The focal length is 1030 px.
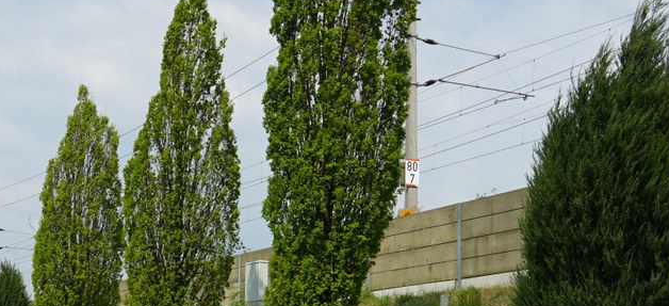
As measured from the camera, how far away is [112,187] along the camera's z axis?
37.3 m

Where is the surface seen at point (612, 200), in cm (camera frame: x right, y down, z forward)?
(385, 67, 1429)

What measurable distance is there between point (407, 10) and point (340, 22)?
1535mm

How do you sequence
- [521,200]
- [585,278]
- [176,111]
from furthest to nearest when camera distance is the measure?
[176,111], [521,200], [585,278]

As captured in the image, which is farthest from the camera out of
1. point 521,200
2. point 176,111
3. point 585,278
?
point 176,111

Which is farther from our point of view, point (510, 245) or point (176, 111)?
point (176, 111)

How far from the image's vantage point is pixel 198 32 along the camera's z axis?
1175 inches

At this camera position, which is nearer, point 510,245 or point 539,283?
point 539,283

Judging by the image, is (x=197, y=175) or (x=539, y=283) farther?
(x=197, y=175)

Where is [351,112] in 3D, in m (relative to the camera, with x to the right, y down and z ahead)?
(0.35, -0.87, 22.16)

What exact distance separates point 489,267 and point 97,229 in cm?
1814

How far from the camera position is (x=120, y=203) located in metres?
37.0

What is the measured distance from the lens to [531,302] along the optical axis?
49.0ft

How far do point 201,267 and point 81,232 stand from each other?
9097 millimetres

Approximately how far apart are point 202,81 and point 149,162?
2.76 metres

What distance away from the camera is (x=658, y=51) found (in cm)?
1508

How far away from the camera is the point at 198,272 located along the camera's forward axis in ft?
94.3

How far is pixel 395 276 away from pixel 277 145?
5774 millimetres

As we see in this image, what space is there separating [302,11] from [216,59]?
7120 millimetres

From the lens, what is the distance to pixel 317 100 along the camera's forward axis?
22371 mm

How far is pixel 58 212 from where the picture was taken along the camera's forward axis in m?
36.7

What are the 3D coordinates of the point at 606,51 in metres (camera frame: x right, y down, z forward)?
(4.07, -1.51, 15.49)

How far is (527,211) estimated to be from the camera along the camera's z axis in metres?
15.3
